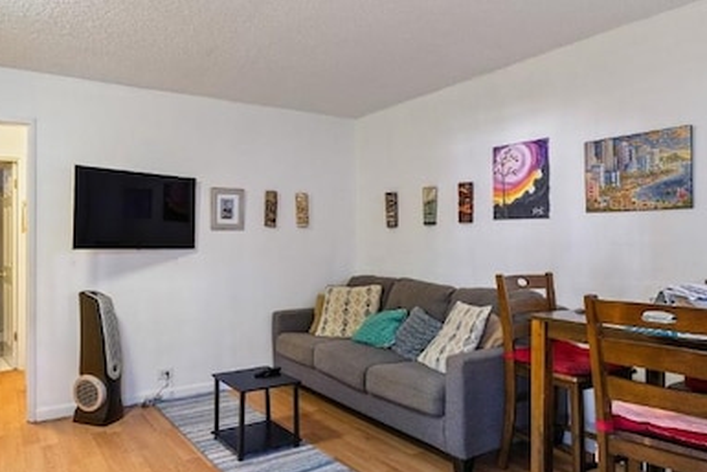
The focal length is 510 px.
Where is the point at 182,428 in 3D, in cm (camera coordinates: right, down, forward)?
(-112, 125, 318)

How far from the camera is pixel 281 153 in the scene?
14.6 feet

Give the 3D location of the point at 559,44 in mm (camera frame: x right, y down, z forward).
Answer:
(1192, -1137, 3274)

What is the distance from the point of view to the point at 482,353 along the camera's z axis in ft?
9.28

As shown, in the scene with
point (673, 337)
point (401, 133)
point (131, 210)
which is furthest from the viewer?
point (401, 133)

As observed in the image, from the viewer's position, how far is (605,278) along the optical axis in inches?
123

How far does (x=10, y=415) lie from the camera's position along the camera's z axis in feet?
10.6

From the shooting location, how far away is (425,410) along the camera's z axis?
2.83m

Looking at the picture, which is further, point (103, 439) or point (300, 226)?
point (300, 226)

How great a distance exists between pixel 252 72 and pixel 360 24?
100cm

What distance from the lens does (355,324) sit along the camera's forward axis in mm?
4096

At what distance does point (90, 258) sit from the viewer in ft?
11.3

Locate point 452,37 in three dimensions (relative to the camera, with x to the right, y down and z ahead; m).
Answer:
(0.54, -1.13, 3.05)

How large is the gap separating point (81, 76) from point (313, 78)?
1.63 m

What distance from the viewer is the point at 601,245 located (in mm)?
3133

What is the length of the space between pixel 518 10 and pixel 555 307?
1.67m

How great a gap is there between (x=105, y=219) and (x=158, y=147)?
737mm

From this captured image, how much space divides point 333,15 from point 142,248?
2118 mm

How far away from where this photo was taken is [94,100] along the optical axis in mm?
3481

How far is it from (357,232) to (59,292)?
2670 mm

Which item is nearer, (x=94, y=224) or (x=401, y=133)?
(x=94, y=224)

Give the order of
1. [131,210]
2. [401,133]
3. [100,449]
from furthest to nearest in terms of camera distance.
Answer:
1. [401,133]
2. [131,210]
3. [100,449]
